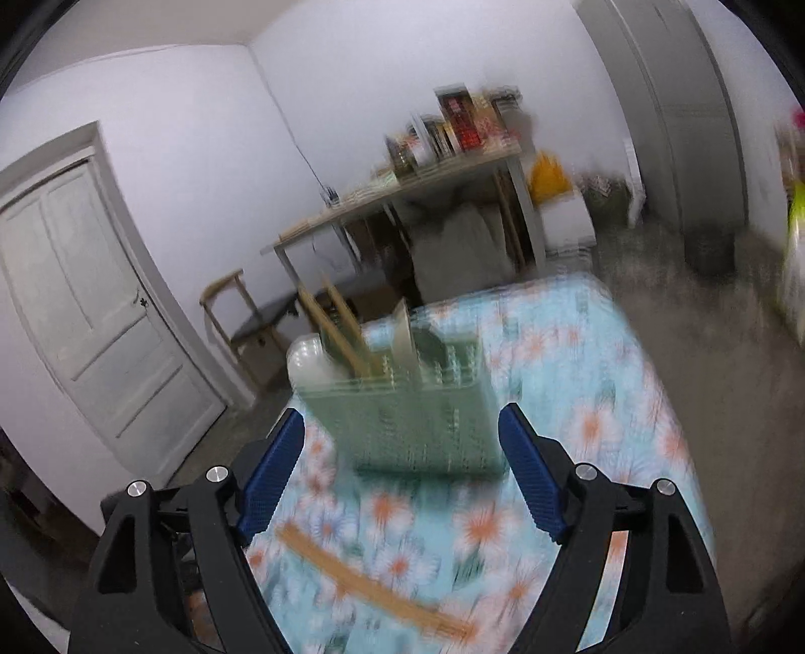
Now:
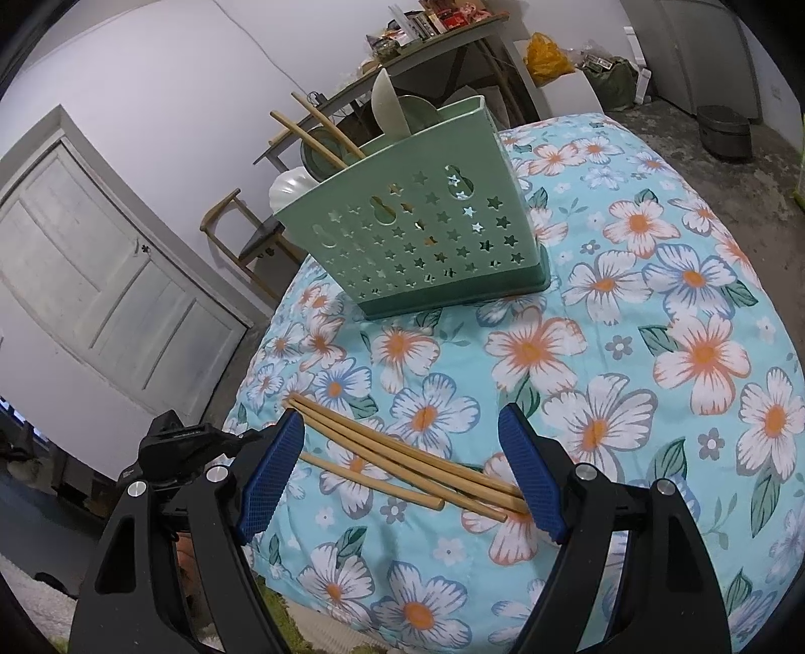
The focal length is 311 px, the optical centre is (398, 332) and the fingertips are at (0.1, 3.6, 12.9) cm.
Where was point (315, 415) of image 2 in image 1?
[309, 547]
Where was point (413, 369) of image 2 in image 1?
[393, 528]
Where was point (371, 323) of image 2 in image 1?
[361, 480]
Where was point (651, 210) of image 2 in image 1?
[606, 412]
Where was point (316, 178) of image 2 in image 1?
[329, 360]
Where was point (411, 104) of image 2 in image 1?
[422, 343]
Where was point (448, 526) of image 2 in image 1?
[411, 641]
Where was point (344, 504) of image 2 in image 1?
[332, 614]
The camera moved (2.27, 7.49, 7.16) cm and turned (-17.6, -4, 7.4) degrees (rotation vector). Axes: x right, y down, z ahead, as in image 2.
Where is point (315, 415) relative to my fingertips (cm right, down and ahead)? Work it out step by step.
Same point in image 1: (309, 547)
Lens distortion: too large to triangulate
Estimated depth ≈ 25.6 cm
Right of the camera ≈ -7.2 cm
Down from the camera ≈ 7.2 cm
Offset = (right, down, depth) - fingertips = (-7.2, 7.2, 25.6) - (0.1, 3.6, 12.9) = (-7.3, 3.6, 12.7) cm
If I closed now, would that point be between the fingertips? no
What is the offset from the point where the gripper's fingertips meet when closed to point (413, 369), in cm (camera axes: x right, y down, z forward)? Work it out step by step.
Same point in image 1: (393, 528)
Lens distortion: too large to triangulate
Estimated depth ≈ 23.0 cm
Right of the camera = (x - centre x) × depth / focal length = (413 - 398) × 23.0 / 311 = 1.1 cm
Down from the camera = (y - centre y) × depth / focal length = (369 - 332) × 23.0 / 311 = 2.7 cm
Offset = (right, down, depth) - fingertips = (1.1, 2.7, 23.0) - (0.1, 3.6, 12.9) = (1.0, -0.9, 10.1) cm
If I closed now, would that point be between the fingertips? no
